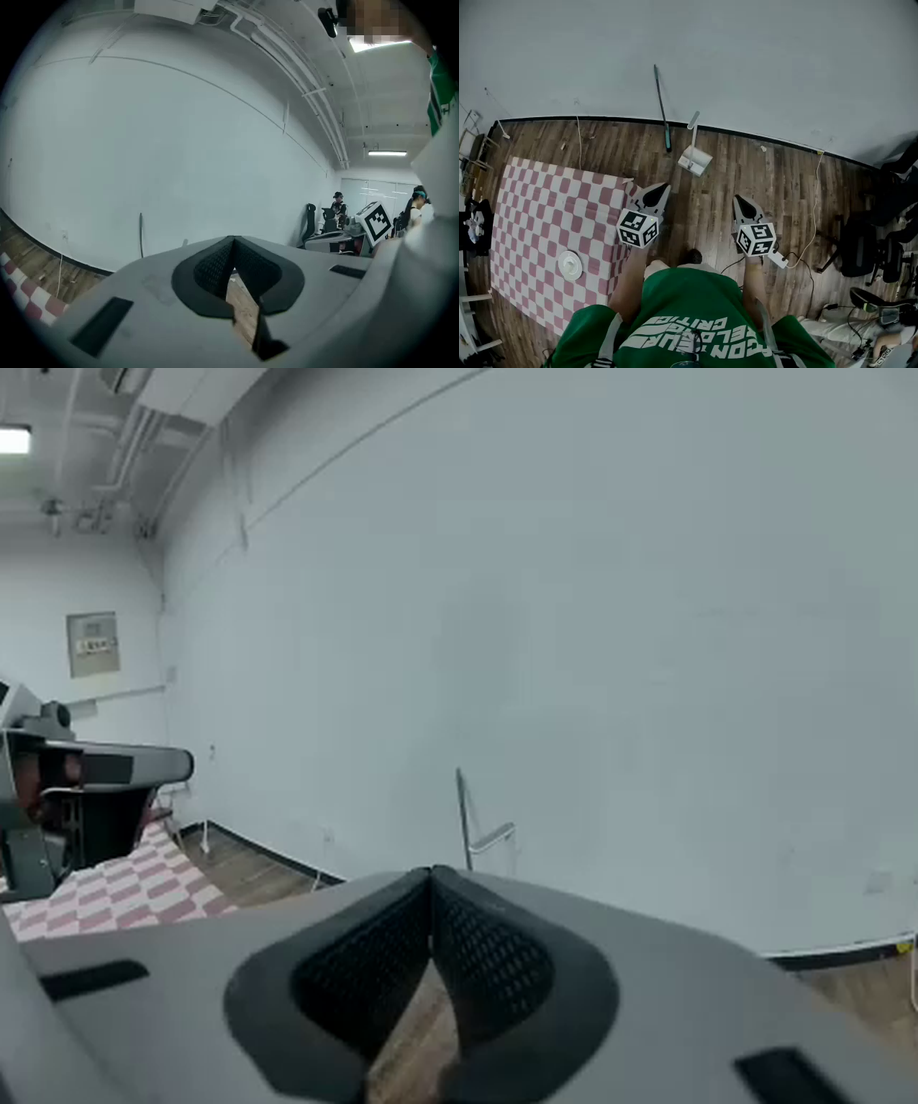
Q1. Using depth, how far is the dustpan handle at [493, 838] from the broom at [463, 808], in centimetres?
A1. around 50.4 cm

Q2. How long would a straight line from the spot at [288, 597] to the spot at [380, 682] be, in centimetres?
A2. around 66.1 cm

Q3. In this picture, how far from the camera is the broom at [463, 808], in centimetres?
A3. around 111.8 cm

Q4. the depth at the spot at [641, 522], in centimetres?
A4. around 65.6 cm

